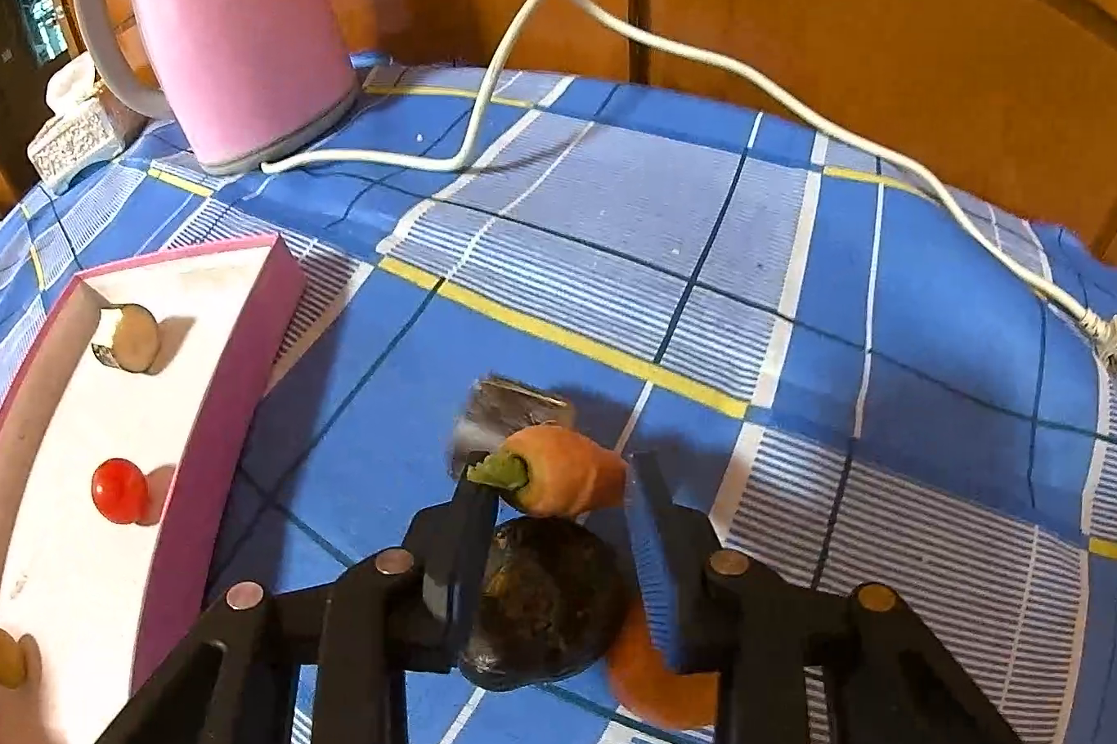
(1) Should a centred tool travel towards or away from the right side of the frame to grab the tray @ 163,423?
Solution: Away from.
(2) On which side should I place a label so it sits over the tray @ 163,423, left or right?
Solution: Left.
(3) Would a gripper entering from the right border of the photo reach the pink electric kettle sooner than one entering from the left border?
Solution: No.
(4) Suppose I rotate this shot 90° clockwise to make it portrait. Will the carrot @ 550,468 sit higher or lower in the frame than the pink electric kettle?
Solution: Lower.
